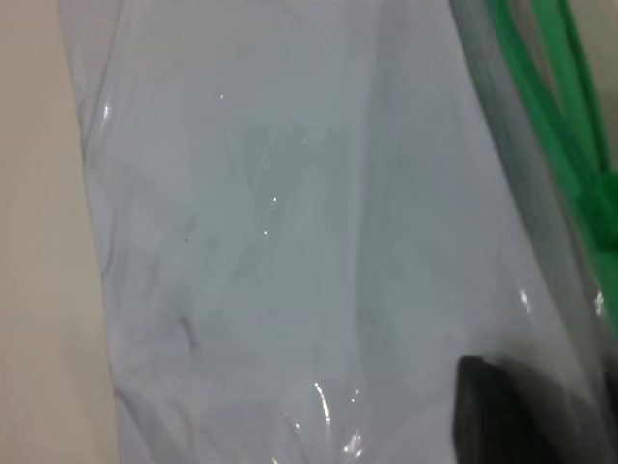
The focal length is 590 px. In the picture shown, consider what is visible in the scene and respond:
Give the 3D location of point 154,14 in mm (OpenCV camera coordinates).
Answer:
(-66, -94, 257)

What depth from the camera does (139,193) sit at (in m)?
0.265

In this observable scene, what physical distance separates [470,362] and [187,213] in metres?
0.151

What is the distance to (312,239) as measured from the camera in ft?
0.634

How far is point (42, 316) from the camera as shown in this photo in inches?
13.42

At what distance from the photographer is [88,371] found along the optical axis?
0.990 feet

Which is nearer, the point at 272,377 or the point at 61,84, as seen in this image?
the point at 272,377

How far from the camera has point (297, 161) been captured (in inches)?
7.78

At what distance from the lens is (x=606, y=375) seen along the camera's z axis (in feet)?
0.384

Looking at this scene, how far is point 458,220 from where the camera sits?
0.516ft

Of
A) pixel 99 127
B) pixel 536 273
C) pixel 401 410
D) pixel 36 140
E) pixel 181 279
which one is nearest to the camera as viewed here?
pixel 536 273

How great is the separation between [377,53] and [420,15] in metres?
0.016

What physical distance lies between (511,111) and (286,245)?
88mm

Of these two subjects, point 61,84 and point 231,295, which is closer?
point 231,295

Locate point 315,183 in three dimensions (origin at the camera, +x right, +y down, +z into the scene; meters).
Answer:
(0.002, -0.016, 0.192)

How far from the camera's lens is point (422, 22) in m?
0.164

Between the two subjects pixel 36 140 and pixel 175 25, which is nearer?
pixel 175 25

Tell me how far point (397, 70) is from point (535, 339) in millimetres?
83

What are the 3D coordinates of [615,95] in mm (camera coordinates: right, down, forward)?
(64, -29, 126)

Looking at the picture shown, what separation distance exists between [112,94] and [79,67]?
0.127ft

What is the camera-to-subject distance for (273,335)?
20.6 centimetres

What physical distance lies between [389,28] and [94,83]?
6.97 inches

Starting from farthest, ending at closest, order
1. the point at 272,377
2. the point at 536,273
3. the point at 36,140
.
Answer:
the point at 36,140
the point at 272,377
the point at 536,273
